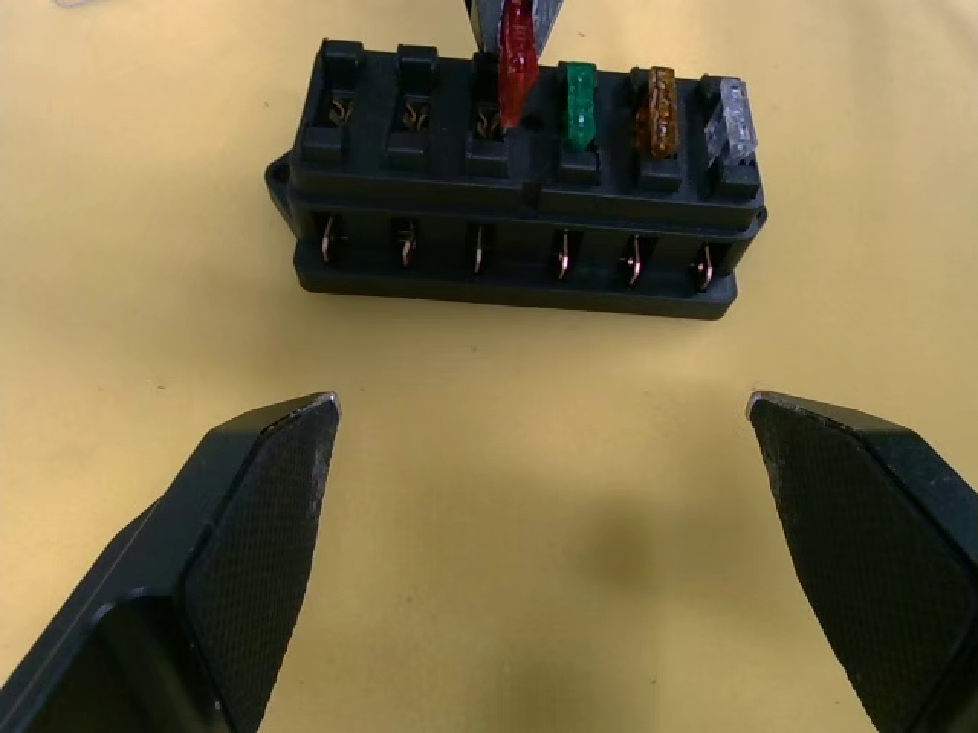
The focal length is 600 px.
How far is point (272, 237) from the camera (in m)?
0.134
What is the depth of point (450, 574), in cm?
10.6
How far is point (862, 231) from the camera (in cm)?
14.6
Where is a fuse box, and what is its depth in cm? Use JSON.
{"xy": [616, 202], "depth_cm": 11.1}
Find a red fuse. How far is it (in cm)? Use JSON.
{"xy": [517, 38], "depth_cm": 10.1}
